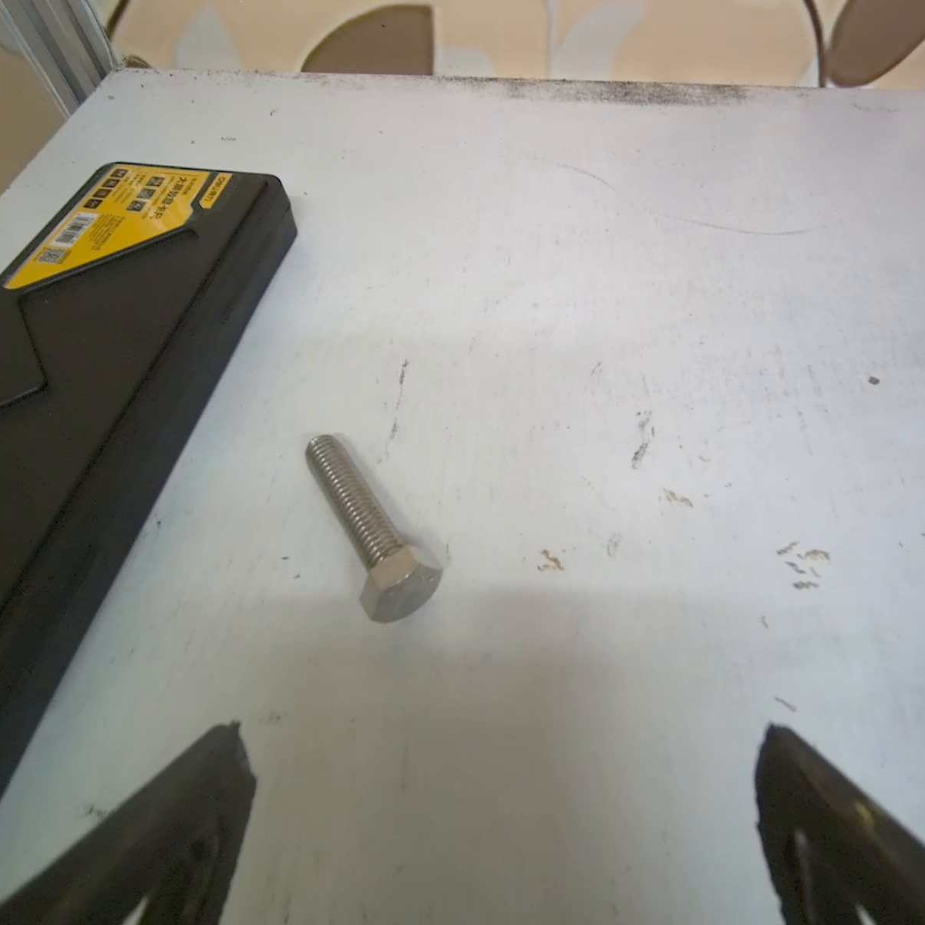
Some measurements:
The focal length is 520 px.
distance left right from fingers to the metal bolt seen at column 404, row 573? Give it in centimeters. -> Left by 2.7 centimeters.
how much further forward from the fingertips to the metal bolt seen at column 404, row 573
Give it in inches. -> 2.1 inches.
